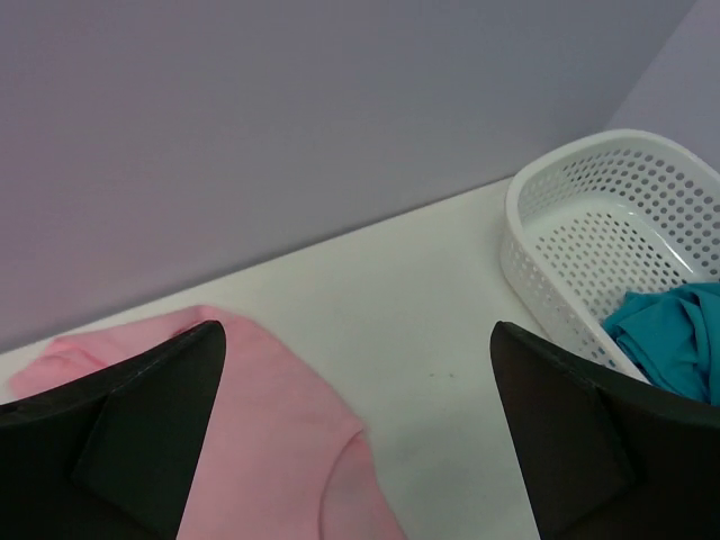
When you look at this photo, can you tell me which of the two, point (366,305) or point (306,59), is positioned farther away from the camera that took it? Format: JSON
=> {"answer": "point (366,305)"}
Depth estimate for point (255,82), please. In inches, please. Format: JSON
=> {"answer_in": 10.5}
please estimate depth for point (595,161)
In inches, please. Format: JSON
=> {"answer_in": 18.1}
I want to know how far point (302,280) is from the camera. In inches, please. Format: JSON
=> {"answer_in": 17.2}
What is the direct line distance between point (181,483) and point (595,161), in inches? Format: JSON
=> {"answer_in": 19.1}
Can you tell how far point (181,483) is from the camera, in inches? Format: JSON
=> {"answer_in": 4.5}
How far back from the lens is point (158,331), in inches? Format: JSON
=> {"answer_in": 15.7}
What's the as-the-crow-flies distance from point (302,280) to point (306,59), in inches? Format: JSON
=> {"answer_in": 8.7}
